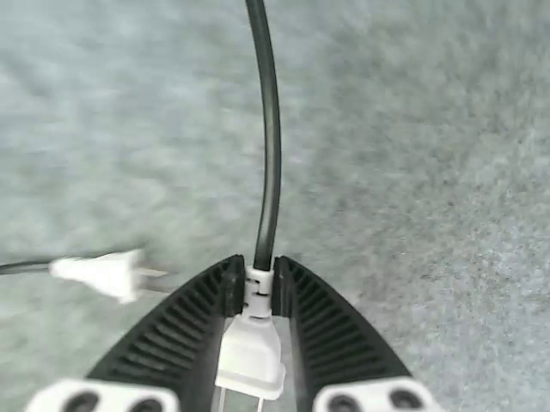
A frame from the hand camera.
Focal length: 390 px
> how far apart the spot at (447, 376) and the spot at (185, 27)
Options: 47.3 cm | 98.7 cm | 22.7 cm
22.7 cm
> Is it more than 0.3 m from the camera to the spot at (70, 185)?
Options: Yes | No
No
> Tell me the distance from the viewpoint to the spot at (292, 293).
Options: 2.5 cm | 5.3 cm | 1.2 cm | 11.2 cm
11.2 cm
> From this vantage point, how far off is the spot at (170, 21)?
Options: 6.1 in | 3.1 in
6.1 in
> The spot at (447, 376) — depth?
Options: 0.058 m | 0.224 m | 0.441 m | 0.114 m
0.224 m
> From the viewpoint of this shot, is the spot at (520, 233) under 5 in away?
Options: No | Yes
No
